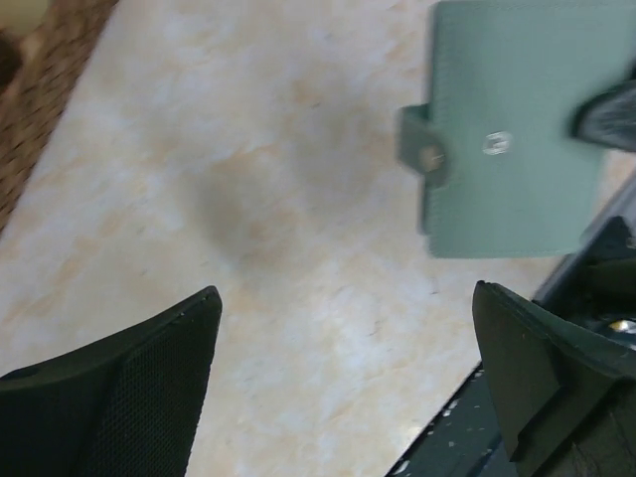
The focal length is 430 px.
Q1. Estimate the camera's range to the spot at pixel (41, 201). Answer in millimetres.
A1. about 254 millimetres

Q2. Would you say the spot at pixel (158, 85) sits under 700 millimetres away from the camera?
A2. yes

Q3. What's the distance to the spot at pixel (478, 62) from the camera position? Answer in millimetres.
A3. about 157 millimetres

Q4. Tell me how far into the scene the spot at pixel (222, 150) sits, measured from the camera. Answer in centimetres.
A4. about 30.0 centimetres

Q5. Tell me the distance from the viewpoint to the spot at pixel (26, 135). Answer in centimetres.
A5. about 21.5 centimetres

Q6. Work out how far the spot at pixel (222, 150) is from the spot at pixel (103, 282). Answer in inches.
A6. about 4.4 inches

